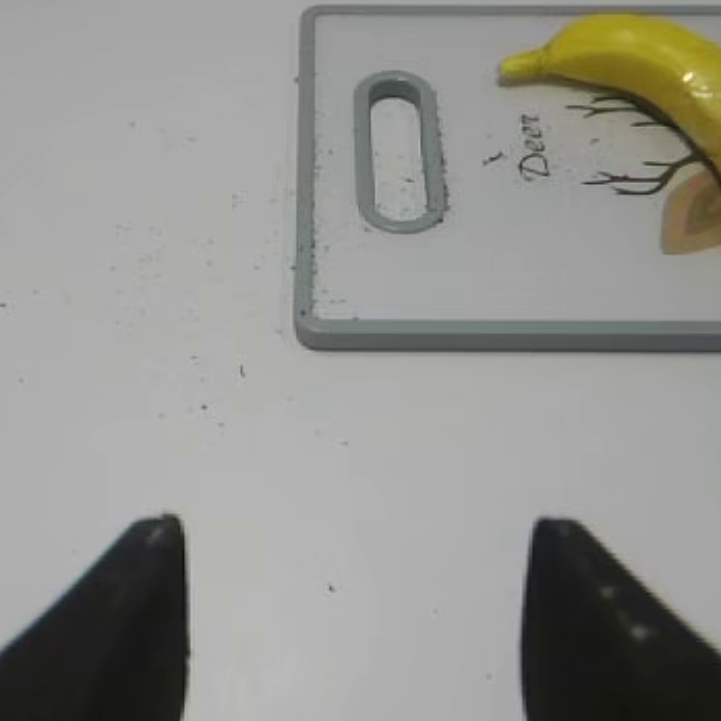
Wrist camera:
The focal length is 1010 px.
Fingertips: closer than 790 mm to the board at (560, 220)? Return a boolean.
True
Which way is the banana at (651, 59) from the fingertips, left or right, and how far in mm?
142 right
How much up or down, in gripper terms, separates the jaws' aim from the banana in mm?
22 up
What's the range from the camera to the banana in mm? Leave out the unit.
474
